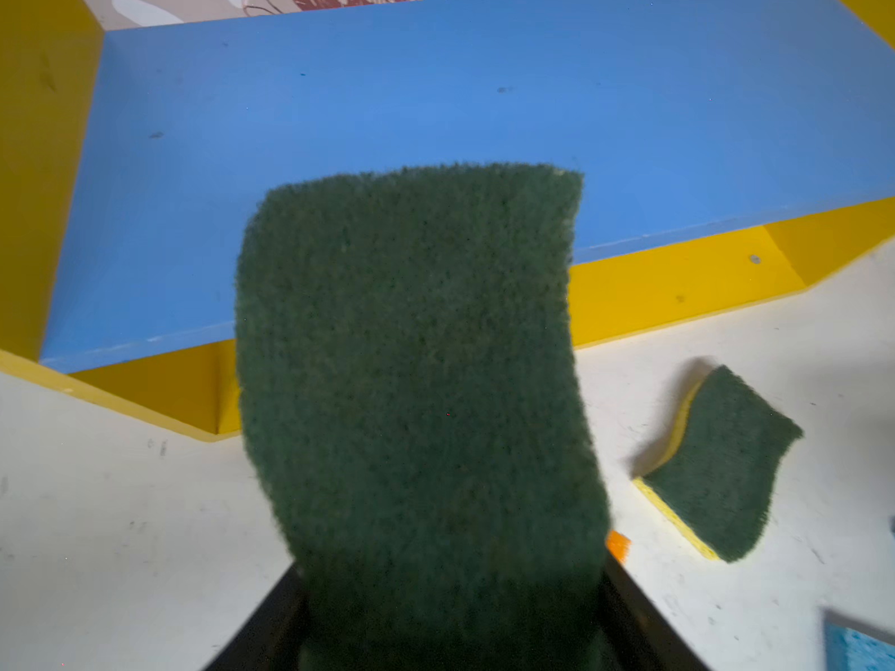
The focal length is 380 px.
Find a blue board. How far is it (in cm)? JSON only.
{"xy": [738, 111], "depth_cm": 22.1}
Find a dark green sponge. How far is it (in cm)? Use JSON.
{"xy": [711, 484], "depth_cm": 25.2}
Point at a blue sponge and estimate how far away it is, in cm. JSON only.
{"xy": [854, 650], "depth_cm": 22.3}
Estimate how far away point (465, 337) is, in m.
0.069
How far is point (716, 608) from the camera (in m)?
0.242
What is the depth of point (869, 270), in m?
0.359
